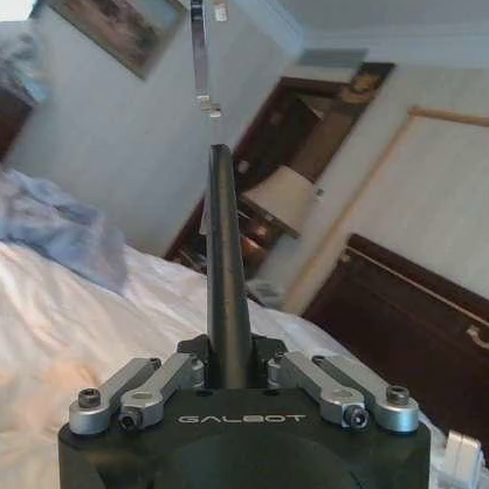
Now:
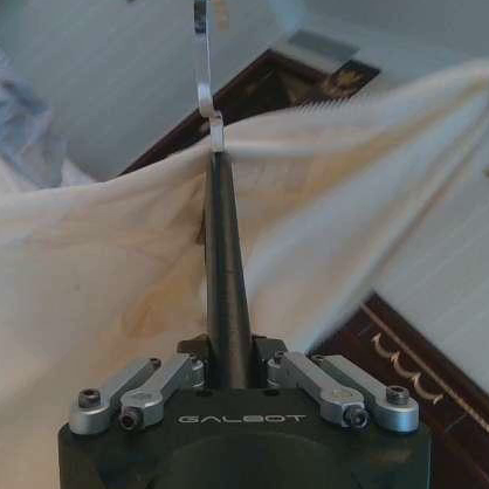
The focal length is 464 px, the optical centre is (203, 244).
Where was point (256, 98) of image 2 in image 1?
[283, 126]
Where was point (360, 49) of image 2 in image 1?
[369, 50]
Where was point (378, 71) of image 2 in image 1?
[392, 65]
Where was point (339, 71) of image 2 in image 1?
[355, 77]
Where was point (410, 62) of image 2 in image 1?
[421, 48]
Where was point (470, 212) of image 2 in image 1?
out of view
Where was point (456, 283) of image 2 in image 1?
out of view
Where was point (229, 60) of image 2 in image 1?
[247, 100]
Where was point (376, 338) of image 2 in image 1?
[472, 332]
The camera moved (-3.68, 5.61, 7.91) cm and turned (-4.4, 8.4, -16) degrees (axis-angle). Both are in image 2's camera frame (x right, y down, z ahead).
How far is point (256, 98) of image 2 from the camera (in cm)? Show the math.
Same point in image 1: (283, 126)
Lens distortion: small
Without the rotation = (283, 126) rotated by (4.4, -8.4, 16) degrees = (250, 108)
Shift in y = 108 - 98 = 10 px
Pixels from centre = 108 - 244 = -136 px
Depth = (focal length * move down - pixels from centre * move ahead) / shift = (464 * 5.61 - (-136) * 7.91) / 10 = (2603.04 - (-1075.76)) / 10 = 3678.8 / 10 = 367.9 cm
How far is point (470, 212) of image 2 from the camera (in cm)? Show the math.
Same point in image 1: out of view, so can't triangulate
Estimated depth ≈ 203.0 cm
